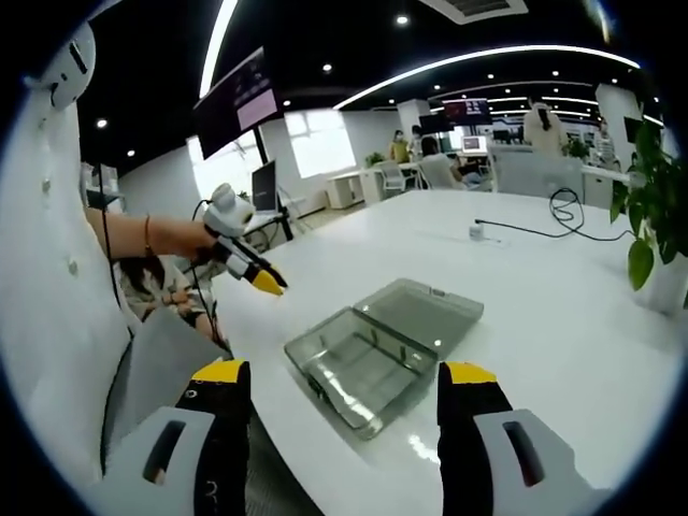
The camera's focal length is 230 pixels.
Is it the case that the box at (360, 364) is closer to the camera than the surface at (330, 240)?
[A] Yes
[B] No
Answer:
[A]
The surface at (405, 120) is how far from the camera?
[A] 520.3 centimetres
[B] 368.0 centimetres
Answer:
[A]
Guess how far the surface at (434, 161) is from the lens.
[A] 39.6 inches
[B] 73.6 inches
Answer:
[B]
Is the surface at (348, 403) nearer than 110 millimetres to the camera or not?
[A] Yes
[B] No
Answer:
[B]
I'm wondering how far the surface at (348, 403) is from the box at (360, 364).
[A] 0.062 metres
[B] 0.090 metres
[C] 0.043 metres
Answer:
[A]
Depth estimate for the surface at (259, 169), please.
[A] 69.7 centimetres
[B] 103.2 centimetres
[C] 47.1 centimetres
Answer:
[B]
